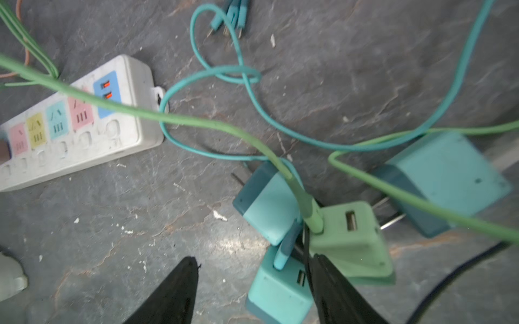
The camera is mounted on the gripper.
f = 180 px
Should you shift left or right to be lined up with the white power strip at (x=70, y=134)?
Left.
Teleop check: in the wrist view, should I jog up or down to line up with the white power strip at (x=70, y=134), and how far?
Up by 2.5 cm.
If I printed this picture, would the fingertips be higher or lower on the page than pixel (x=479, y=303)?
Higher.
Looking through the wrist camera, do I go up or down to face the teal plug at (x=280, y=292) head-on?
Down.
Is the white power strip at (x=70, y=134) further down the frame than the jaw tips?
No.
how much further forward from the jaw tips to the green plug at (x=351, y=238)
0.8 cm.
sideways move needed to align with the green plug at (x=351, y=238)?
Right by 5.4 cm.
